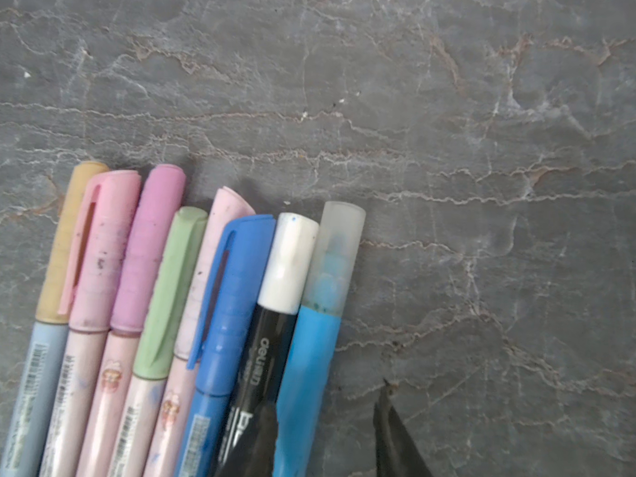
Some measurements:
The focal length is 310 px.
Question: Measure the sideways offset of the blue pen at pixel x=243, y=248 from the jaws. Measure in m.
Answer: Left: 0.026 metres.

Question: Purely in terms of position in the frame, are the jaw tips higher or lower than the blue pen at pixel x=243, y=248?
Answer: Lower.

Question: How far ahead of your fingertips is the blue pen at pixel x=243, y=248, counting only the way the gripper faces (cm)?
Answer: About 3.3 centimetres.

